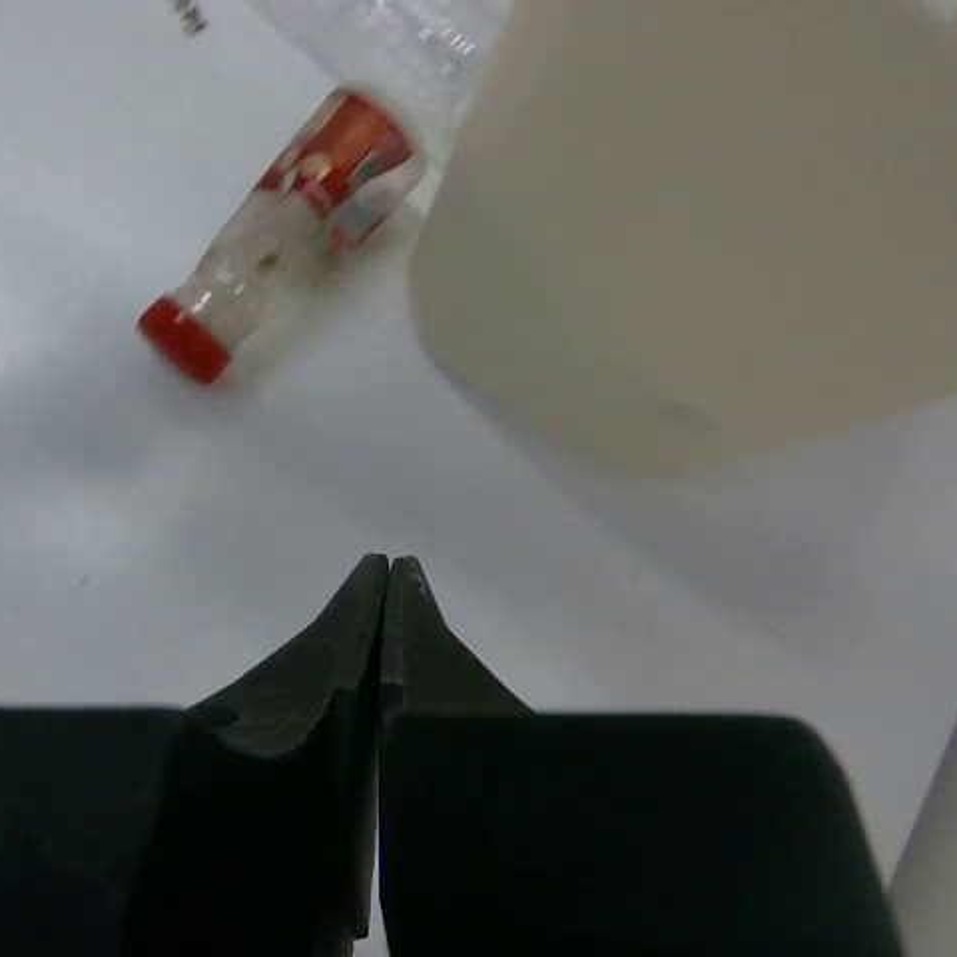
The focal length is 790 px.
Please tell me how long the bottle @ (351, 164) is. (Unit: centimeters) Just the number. 14.3
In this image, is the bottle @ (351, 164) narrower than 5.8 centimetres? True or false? true
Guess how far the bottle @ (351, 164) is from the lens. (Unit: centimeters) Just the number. 33.2
